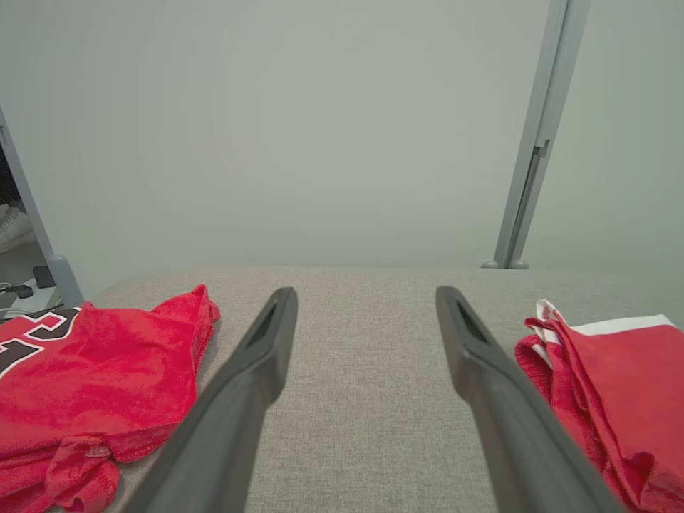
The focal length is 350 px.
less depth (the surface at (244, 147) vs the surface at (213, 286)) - The surface at (213, 286)
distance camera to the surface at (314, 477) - 21 centimeters
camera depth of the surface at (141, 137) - 69 centimeters
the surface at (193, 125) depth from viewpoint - 68 centimeters
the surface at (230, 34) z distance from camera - 61 centimeters
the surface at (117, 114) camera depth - 67 centimeters
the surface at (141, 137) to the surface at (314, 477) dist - 70 centimeters
